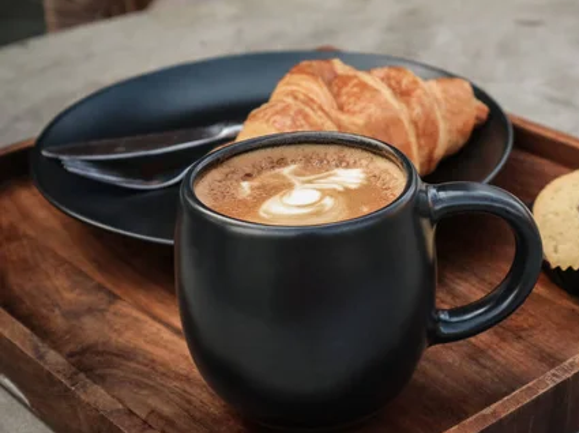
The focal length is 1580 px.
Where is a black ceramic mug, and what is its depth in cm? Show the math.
Position in the image: (331, 293)
Edges: (184, 328), (541, 247)
Apparent size = sqrt((541 - 184)**2 + (328 - 247)**2) = 366 px
Real size ~ 11.9 cm
Depth = focal length * real size / apparent size = 1580 * 11.9 / 366 = 51.4 cm
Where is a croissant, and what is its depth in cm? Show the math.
Position in the image: (372, 109)
Edges: (255, 109), (487, 117)
Apparent size = sqrt((487 - 255)**2 + (117 - 109)**2) = 232 px
Real size ~ 10.2 cm
Depth = focal length * real size / apparent size = 1580 * 10.2 / 232 = 69.5 cm
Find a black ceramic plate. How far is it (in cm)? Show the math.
Position in the image: (203, 109)
Edges: (36, 150), (493, 101)
Apparent size = sqrt((493 - 36)**2 + (150 - 101)**2) = 460 px
Real size ~ 21.9 cm
Depth = focal length * real size / apparent size = 1580 * 21.9 / 460 = 75.2 cm
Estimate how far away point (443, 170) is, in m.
0.70
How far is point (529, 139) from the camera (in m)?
0.74
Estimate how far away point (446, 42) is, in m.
0.95
